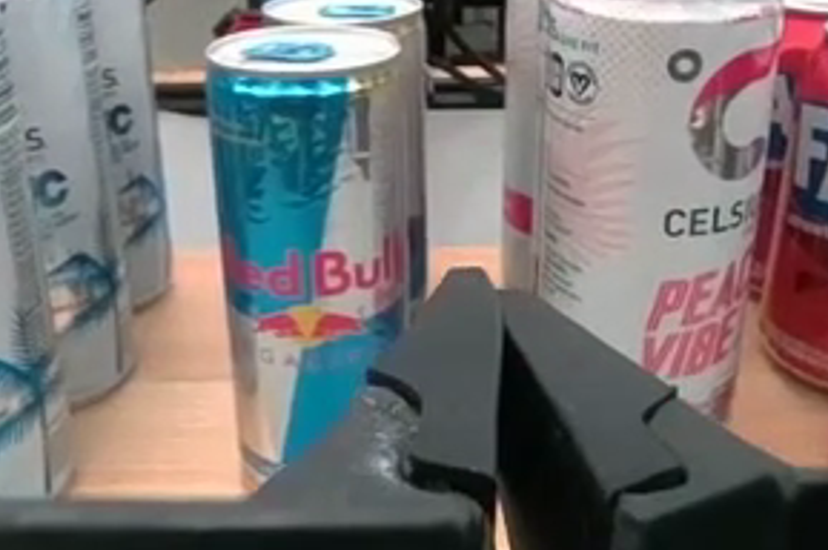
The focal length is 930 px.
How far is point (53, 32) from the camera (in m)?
0.291
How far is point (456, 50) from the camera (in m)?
0.775
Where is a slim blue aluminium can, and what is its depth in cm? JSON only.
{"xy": [302, 84], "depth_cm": 23.4}
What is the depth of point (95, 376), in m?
0.337
